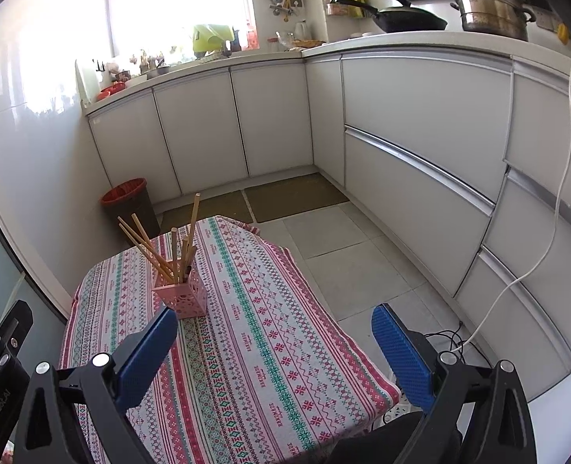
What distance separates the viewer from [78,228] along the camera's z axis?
0.729 meters

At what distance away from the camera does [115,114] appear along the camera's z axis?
919 millimetres

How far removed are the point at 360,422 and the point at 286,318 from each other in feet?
0.758

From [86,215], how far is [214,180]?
74.4cm

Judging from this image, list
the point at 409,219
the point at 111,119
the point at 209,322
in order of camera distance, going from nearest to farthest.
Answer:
the point at 209,322 < the point at 409,219 < the point at 111,119

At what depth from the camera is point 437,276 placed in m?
0.654

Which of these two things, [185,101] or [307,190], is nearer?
[185,101]

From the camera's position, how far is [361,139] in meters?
0.871

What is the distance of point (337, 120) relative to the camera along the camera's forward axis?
3.295 ft

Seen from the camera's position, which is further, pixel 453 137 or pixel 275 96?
pixel 275 96

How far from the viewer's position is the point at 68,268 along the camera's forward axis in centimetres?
60.5

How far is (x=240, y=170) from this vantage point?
4.437ft

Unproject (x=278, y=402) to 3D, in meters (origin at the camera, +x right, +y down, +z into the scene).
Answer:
(-0.008, 0.255, 0.298)

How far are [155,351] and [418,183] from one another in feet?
2.487

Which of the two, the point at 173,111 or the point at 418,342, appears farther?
the point at 173,111

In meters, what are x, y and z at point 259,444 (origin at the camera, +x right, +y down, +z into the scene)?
(-0.033, 0.299, 0.243)

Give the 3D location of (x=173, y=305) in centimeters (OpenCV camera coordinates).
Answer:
(-21.2, 14.0, 41.1)

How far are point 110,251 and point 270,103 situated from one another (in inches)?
44.66

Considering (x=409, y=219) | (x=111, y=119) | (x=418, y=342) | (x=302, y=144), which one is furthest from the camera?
(x=302, y=144)

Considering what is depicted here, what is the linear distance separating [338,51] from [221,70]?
584 mm

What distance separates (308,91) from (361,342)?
48.46 inches

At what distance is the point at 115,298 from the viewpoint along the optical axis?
0.489m

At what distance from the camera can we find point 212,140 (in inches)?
47.14
